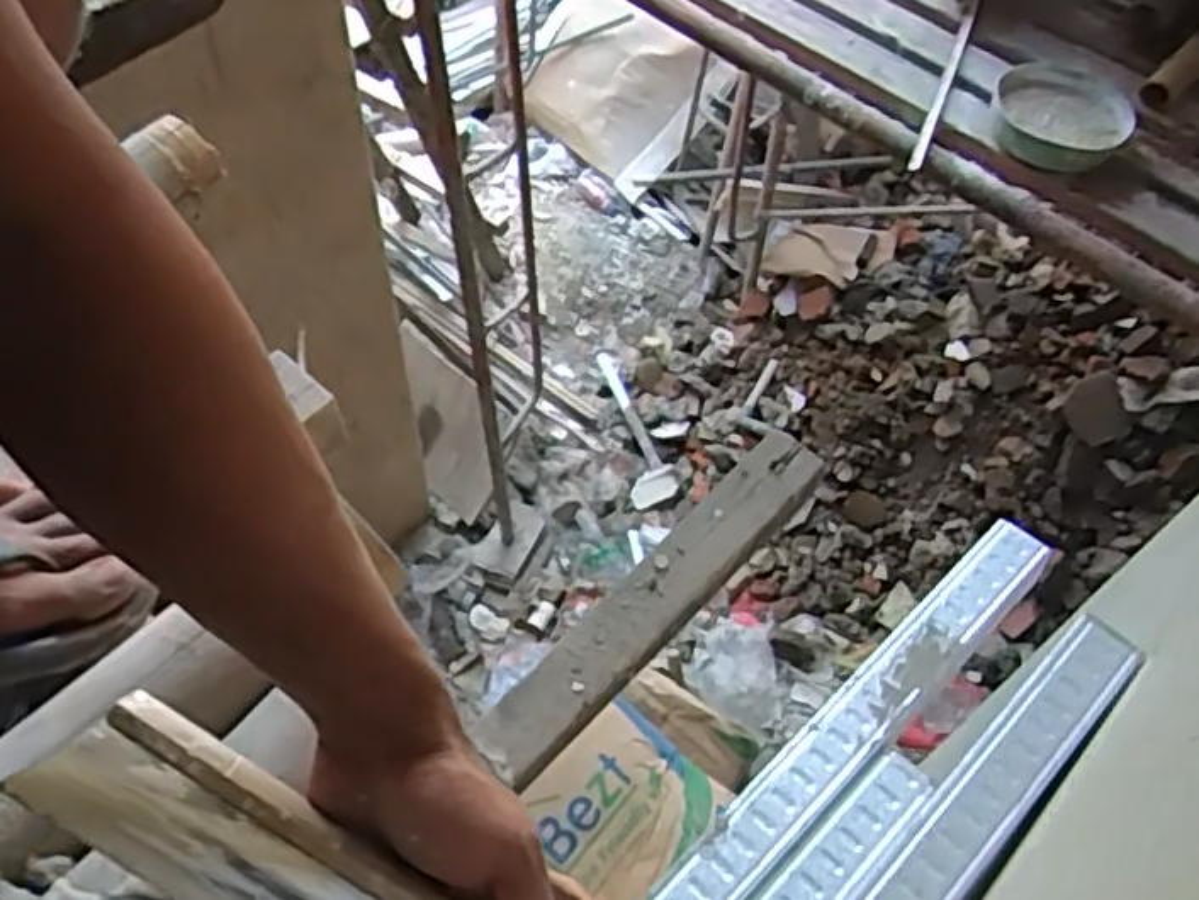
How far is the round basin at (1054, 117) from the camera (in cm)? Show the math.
Edge pixels: (993, 117), (1136, 117)
Actual size ~ 18.9 cm
Size in the image = 1136 - 993 = 143 px
Focal length ~ 1010 px
Distance from the camera = focal length * actual size / size in the image = 1010 * 18.9 / 143 = 133.5 cm
